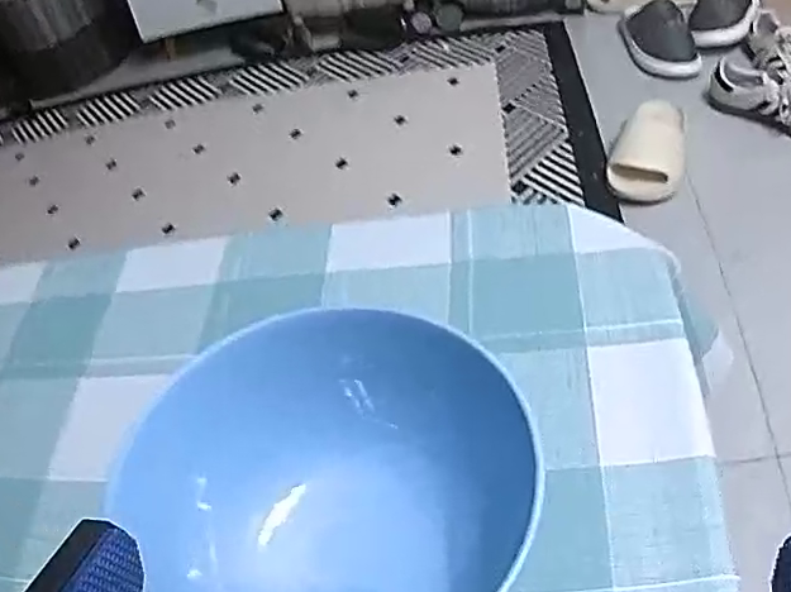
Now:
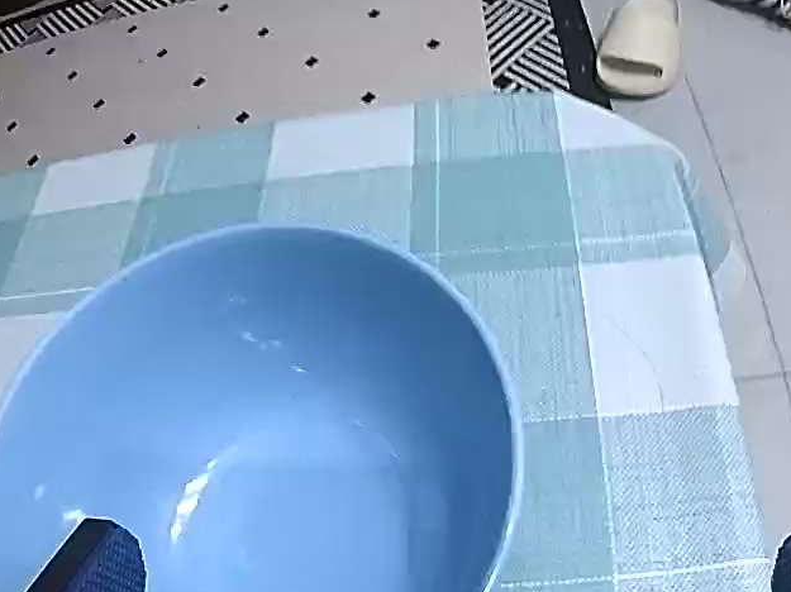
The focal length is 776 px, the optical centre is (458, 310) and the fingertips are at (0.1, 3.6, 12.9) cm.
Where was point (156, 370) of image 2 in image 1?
[249, 419]
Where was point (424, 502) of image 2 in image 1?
[461, 531]
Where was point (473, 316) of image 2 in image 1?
[510, 381]
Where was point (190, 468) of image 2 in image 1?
[266, 503]
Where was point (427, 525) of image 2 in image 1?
[462, 547]
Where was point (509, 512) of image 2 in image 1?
[527, 537]
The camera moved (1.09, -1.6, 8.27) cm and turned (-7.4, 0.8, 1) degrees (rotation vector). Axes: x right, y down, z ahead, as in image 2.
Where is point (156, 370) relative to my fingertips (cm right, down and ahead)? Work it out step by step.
In image 1: (249, 419)
Lens distortion: too large to triangulate
Depth by eye ≈ 28.6 cm
Right of the camera ≈ -11.8 cm
Down from the camera ≈ 2.3 cm
Offset = (right, down, depth) - fingertips = (-11.8, 2.3, 28.6) - (0.1, 3.6, 12.9) = (-11.9, -1.3, 15.7) cm
Is that point where the fingertips would close? no
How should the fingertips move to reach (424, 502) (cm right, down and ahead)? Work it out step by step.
In image 1: (461, 531)
Lens distortion: small
Without the rotation = (461, 531) rotated by (7.4, -0.8, -1) degrees = (453, 426)
Parallax in y = 426 - 502 = -76 px
Pixels from centre = 426 - 310 = 116 px
Depth = (focal length × move down - pixels from centre × move ahead) / parallax = (776 × (-1.6) - 116 × 8.27) / (-76) = (-1241.6 - 959.32) / (-76) = -2200.92 / (-76) = 29.0 cm
Right of the camera ≈ -1.3 cm
Down from the camera ≈ 7.3 cm
Offset = (right, down, depth) - fingertips = (-1.3, 7.3, 29.0) - (0.1, 3.6, 12.9) = (-1.4, 3.7, 16.1) cm
Is that point where the fingertips would close? no
